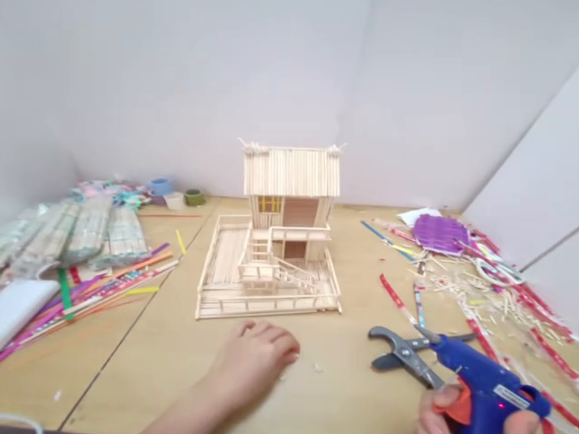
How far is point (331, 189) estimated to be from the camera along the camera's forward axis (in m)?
0.449

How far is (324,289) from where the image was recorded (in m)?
0.500

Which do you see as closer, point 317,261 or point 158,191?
point 317,261

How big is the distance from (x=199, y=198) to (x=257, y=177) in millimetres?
360

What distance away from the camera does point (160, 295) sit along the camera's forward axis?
0.479 m

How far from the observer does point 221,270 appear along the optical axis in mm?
532

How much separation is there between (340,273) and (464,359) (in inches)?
13.50

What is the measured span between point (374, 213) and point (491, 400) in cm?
58.4

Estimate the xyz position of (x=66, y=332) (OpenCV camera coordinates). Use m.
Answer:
(-0.334, 0.230, 0.418)

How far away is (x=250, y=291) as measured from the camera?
46.3cm

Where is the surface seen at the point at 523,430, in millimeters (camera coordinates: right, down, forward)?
(165, 200, 182)

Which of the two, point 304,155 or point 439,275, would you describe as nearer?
point 304,155

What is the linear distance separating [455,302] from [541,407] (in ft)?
0.988

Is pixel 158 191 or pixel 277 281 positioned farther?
pixel 158 191

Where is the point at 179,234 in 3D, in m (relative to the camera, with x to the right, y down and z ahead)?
(-0.244, 0.052, 0.629)

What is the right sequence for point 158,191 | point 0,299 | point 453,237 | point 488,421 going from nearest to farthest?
point 488,421 → point 0,299 → point 453,237 → point 158,191

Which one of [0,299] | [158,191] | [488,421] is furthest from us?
[158,191]

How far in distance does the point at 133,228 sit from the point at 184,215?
125 mm

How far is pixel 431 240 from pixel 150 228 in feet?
2.104

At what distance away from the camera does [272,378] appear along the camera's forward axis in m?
0.333

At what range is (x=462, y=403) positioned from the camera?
20.7cm

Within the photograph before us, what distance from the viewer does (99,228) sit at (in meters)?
0.562

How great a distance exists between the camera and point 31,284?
1.534 ft
